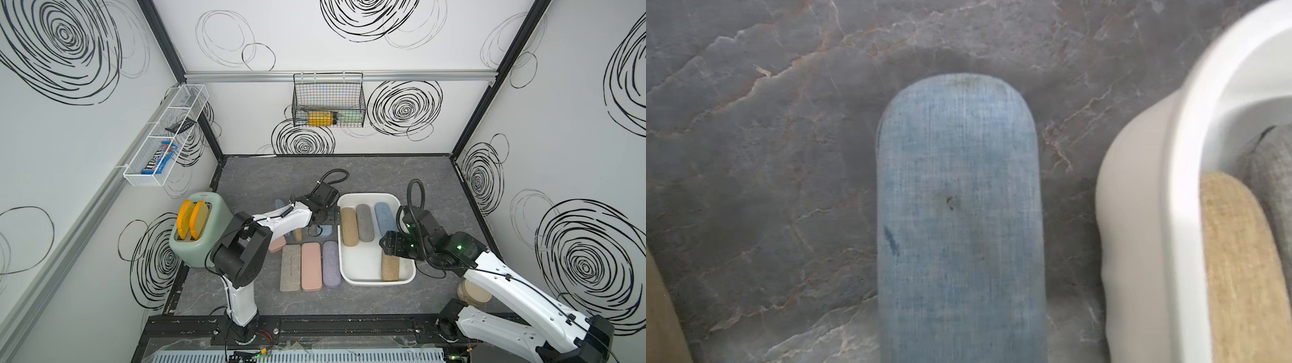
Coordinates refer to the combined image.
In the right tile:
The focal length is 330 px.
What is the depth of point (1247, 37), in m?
0.083
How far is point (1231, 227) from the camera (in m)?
0.119
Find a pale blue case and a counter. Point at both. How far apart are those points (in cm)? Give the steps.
Pale blue case: pixel (956, 226), depth ~ 11.0 cm
Counter: pixel (703, 21), depth ~ 13.5 cm
Gap in the image plane ~ 13.0 cm
Depth gap = 13.5 - 11.0 = 2.5 cm
Distance = sqrt(gap in the image plane**2 + depth gap**2) = sqrt(13.0**2 + 2.5**2) = 13.2 cm
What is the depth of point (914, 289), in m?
0.110
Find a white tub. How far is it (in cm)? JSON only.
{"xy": [1183, 201], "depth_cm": 7.9}
